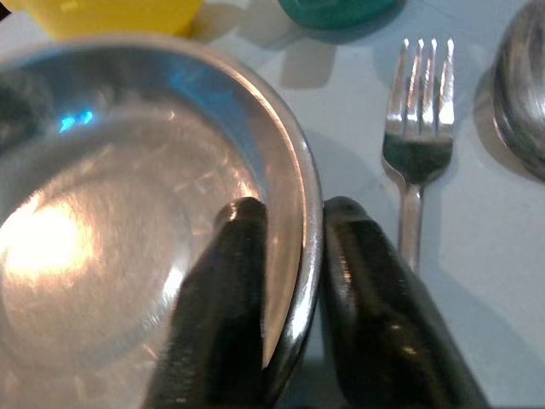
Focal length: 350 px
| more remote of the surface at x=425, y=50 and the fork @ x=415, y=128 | the surface at x=425, y=50 |
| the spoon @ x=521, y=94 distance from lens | 11 cm |
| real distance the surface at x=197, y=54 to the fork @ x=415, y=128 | 8 cm |
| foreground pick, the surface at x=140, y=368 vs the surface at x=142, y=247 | the surface at x=140, y=368 |
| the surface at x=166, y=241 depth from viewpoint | 13 cm |
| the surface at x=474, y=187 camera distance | 11 cm |
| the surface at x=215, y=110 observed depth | 13 cm |
